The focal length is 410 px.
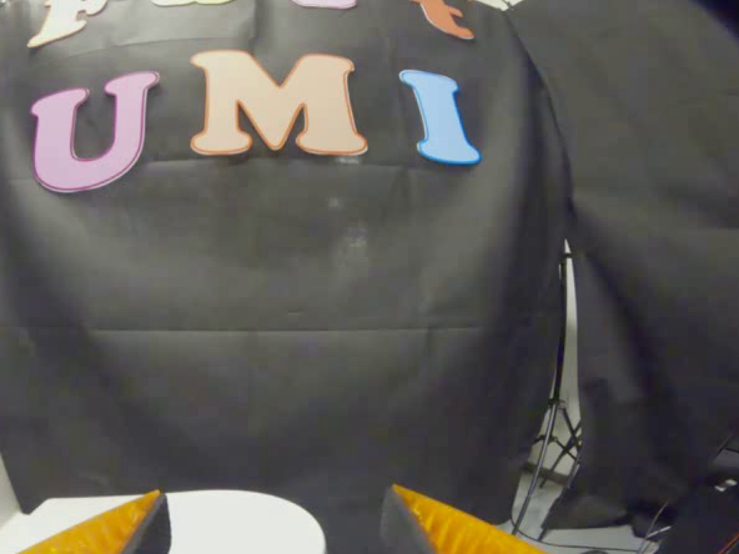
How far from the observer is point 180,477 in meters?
0.647

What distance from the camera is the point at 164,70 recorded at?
76.3 centimetres

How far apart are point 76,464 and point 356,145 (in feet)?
3.227

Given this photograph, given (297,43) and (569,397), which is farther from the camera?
(569,397)

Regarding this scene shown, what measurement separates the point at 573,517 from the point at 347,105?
1.370 metres

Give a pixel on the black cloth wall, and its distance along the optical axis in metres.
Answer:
(269, 313), 0.746 metres

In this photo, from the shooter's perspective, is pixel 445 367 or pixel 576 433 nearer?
pixel 445 367

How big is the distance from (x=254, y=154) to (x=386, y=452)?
2.474 ft

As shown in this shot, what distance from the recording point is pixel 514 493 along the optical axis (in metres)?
0.958

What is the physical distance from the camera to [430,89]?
95.2 centimetres

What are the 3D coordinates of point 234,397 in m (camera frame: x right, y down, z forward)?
(-0.248, 0.255, 0.697)

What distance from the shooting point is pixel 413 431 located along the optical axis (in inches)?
31.14

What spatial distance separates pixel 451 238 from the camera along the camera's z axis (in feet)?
2.912

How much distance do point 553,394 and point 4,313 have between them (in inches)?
53.51

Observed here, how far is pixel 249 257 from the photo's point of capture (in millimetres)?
759

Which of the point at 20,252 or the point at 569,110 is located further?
the point at 569,110

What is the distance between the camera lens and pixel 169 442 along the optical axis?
2.137 feet

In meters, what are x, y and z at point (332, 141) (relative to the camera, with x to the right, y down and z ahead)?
(-0.065, -0.338, 0.844)
